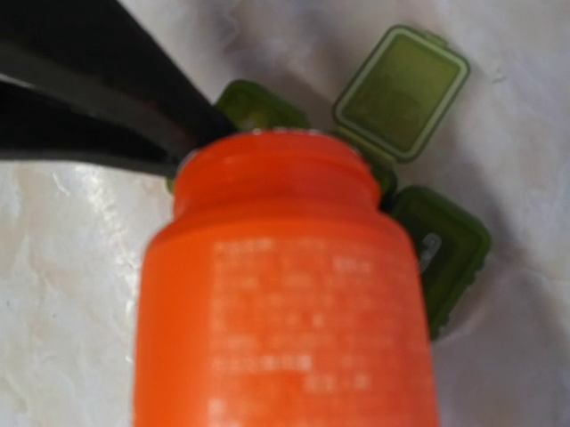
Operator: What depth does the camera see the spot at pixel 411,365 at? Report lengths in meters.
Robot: Roughly 0.061 m from the viewpoint.
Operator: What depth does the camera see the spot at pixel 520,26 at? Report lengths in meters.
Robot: Roughly 0.143 m from the viewpoint.
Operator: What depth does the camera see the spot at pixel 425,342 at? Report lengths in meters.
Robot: Roughly 0.067 m from the viewpoint.
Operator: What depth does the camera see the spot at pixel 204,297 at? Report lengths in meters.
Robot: Roughly 0.060 m from the viewpoint.
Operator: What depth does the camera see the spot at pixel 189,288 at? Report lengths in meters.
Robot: Roughly 0.062 m from the viewpoint.
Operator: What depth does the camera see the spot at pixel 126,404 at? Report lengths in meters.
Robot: Roughly 0.149 m from the viewpoint.
